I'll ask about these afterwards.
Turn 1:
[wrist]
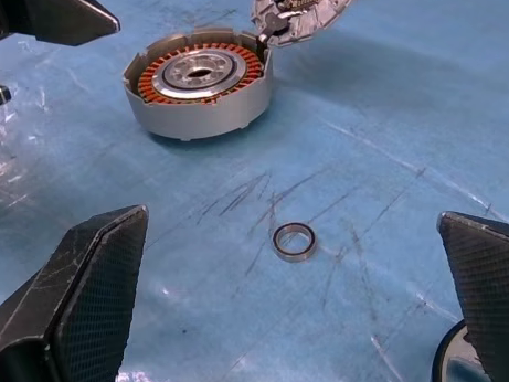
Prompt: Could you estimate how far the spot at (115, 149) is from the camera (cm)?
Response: 26.7cm from the camera.

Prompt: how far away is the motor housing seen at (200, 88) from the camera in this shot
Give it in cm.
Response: Close to 25.3cm.

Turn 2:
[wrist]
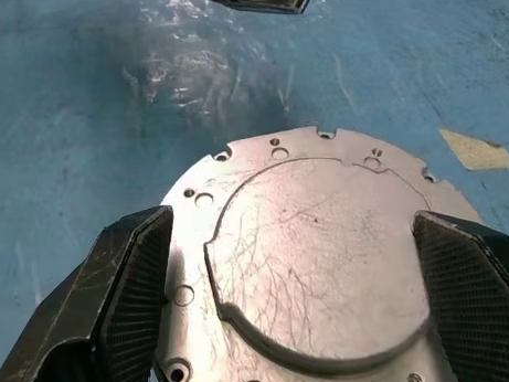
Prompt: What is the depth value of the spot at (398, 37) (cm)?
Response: 25.3cm or so.

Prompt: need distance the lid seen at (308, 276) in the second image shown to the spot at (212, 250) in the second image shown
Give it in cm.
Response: Around 2.2cm.

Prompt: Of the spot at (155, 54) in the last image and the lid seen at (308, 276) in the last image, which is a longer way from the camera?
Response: Probably the spot at (155, 54) in the last image.

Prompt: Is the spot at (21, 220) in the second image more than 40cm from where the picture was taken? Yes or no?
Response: no

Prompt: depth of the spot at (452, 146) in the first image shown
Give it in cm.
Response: It's about 23.4cm away.

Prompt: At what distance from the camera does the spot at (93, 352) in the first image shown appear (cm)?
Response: It's 7.2cm away.

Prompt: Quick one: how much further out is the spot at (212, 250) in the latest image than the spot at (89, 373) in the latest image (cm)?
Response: The spot at (212, 250) in the latest image is 3.7cm farther back.

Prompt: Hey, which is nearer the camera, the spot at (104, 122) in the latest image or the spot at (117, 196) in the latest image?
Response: Closer: the spot at (117, 196) in the latest image

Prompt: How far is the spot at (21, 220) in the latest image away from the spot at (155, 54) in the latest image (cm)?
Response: They're about 12.0cm apart.

